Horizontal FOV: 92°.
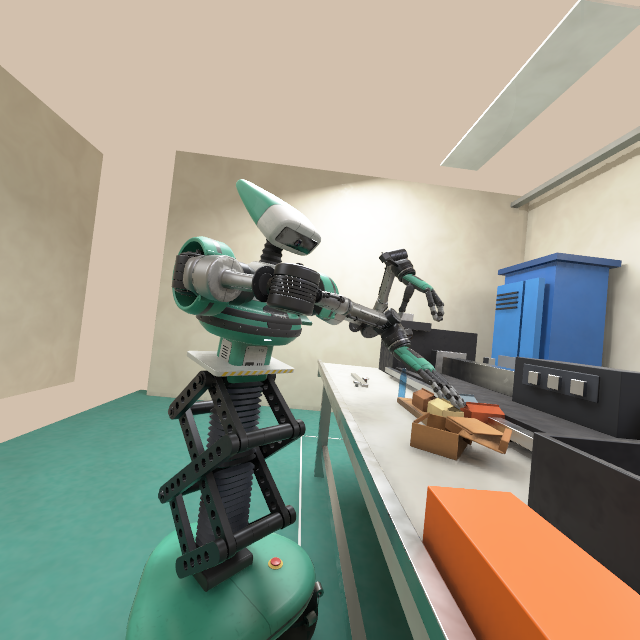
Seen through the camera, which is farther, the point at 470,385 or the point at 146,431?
the point at 146,431

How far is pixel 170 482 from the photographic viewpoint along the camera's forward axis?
945mm

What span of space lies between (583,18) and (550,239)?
2289 millimetres

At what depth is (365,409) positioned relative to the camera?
3.277ft

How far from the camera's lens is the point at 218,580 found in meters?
0.879

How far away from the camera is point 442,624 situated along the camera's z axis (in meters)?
0.240

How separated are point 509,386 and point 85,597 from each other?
1729 mm

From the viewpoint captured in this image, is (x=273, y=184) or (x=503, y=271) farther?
(x=273, y=184)

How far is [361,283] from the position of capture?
12.847 ft

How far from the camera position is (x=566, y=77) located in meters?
2.244

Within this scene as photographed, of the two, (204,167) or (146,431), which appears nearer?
(146,431)

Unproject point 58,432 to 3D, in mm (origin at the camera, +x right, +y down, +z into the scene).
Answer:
(-2056, 884, 2415)

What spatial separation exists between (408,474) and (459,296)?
3.847 metres

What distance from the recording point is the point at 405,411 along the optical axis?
1.029m

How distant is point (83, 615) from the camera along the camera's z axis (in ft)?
3.335

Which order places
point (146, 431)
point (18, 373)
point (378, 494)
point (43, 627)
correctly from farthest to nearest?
point (18, 373), point (146, 431), point (43, 627), point (378, 494)

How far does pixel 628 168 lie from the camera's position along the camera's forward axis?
9.187 ft

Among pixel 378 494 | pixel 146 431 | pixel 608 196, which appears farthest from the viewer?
pixel 608 196

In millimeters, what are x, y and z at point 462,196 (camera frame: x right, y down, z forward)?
(1863, -1614, 4015)

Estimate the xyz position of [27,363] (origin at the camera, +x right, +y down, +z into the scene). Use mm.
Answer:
(-3152, 469, 3309)

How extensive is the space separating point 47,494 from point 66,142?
3788 mm

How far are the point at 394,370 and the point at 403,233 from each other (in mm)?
2669

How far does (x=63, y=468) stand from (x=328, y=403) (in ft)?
5.573
